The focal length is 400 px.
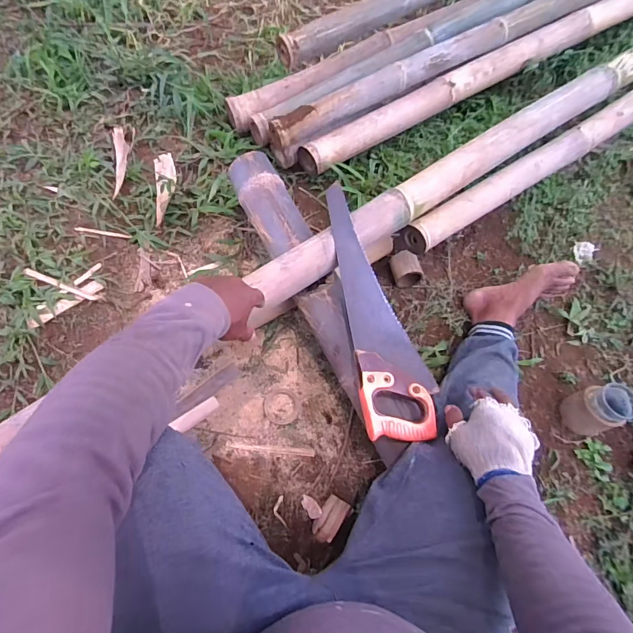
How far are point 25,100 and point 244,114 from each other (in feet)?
1.95

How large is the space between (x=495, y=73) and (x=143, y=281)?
1068mm

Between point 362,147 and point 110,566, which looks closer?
point 110,566

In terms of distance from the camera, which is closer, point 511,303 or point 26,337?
point 26,337

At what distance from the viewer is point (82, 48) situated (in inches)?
41.77

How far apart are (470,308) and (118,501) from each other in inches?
31.36

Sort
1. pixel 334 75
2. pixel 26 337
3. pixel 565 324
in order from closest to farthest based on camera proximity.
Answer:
pixel 26 337
pixel 565 324
pixel 334 75

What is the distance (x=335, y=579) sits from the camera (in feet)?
1.61

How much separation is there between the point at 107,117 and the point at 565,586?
126.1 centimetres

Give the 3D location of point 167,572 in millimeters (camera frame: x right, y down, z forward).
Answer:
(-122, 208, 311)

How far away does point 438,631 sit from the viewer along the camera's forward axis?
47.1 centimetres

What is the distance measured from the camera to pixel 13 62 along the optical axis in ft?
3.36

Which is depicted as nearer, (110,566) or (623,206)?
(110,566)

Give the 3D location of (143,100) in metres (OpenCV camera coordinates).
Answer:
(-0.467, -0.580, 1.023)

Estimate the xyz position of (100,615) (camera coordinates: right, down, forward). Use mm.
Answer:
(-123, 170, 214)

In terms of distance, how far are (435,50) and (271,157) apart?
19.31 inches

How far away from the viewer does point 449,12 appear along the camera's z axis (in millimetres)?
1151

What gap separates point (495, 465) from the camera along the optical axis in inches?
20.94

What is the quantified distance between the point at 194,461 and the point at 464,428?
382 mm

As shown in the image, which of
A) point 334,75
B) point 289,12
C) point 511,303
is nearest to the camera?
point 511,303

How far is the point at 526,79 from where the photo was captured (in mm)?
1212

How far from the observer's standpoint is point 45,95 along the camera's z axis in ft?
3.28

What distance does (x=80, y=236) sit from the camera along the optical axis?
84.8 centimetres
